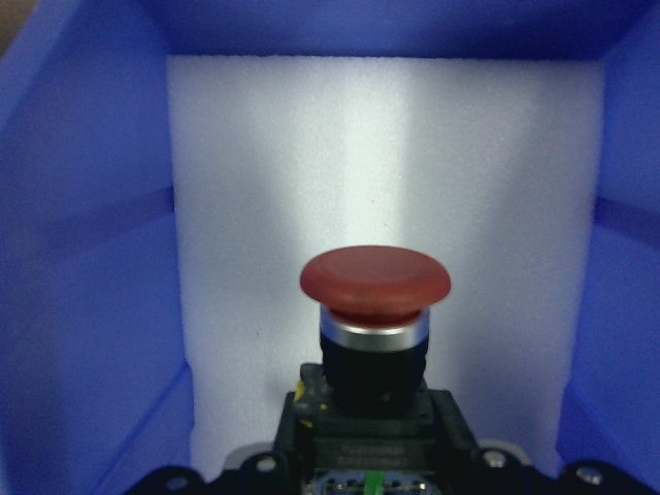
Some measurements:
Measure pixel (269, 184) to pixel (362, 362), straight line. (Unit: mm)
100 mm or so.
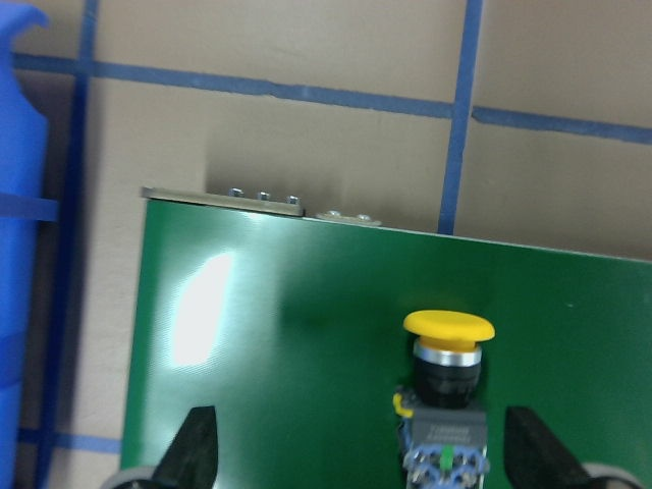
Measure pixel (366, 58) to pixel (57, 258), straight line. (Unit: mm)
235 mm or so.
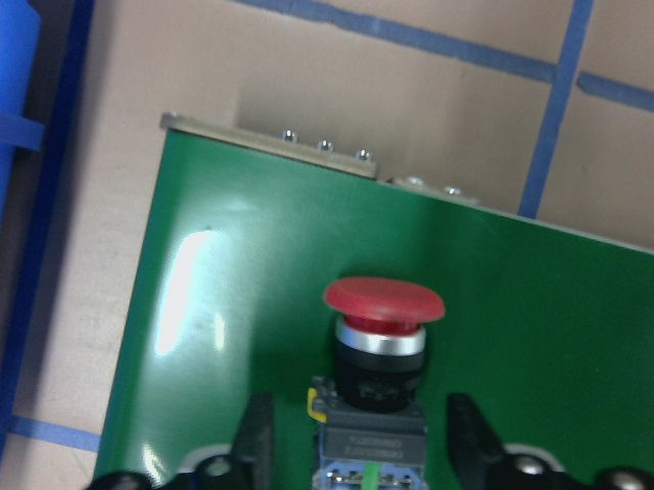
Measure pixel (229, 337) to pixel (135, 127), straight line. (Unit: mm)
127 mm or so.
